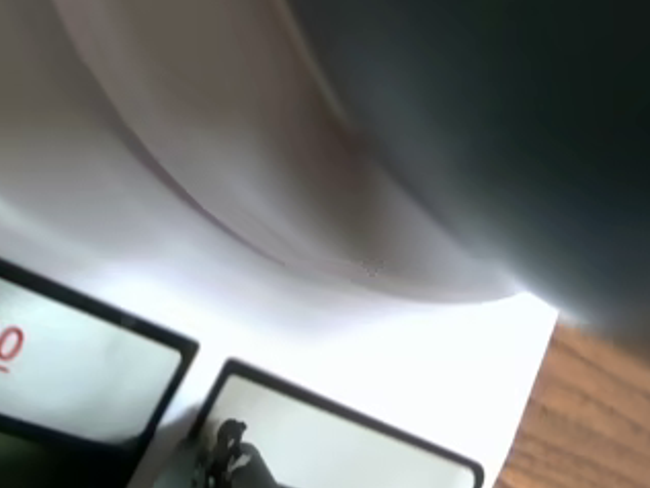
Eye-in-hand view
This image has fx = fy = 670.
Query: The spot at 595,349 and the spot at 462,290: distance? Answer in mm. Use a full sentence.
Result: The spot at 595,349 and the spot at 462,290 are 99 mm apart.
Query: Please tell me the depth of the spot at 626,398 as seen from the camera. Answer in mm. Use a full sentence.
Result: The picture puts the spot at 626,398 at a depth of 215 mm.
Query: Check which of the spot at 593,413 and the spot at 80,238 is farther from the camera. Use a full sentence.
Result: In terms of distance to the camera, between the spot at 593,413 and the spot at 80,238 the larger belongs to the spot at 593,413.
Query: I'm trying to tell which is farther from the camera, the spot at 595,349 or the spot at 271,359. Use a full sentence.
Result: Between the spot at 595,349 and the spot at 271,359, the one lying at greater depth is the spot at 595,349.
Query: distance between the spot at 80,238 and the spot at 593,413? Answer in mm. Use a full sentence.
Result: The segment joining the spot at 80,238 and the spot at 593,413 has a length of 171 mm.
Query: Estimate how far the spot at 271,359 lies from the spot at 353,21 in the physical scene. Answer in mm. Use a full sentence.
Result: The spot at 353,21 and the spot at 271,359 are 49 mm apart.
